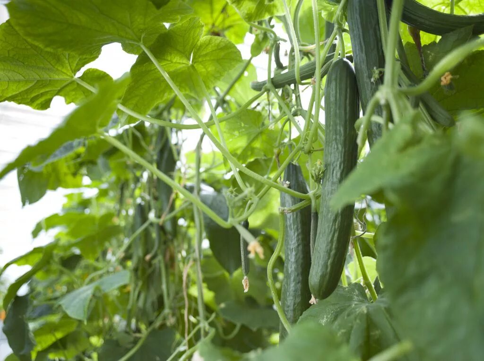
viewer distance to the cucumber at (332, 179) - 78.4 cm
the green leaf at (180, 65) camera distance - 101.3 cm
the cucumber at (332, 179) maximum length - 28.3 cm
